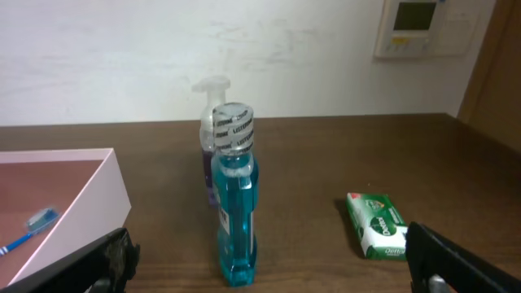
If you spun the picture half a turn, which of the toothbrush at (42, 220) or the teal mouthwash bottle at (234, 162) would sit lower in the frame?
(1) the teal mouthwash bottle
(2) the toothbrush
(1)
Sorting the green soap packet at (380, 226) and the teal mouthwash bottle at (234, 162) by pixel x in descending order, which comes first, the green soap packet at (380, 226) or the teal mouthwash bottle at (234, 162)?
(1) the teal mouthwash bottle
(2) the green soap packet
(2)
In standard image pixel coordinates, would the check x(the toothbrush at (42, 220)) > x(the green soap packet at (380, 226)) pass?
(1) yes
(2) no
(2)
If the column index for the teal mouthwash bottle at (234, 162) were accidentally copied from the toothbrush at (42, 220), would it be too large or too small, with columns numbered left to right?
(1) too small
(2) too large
(1)
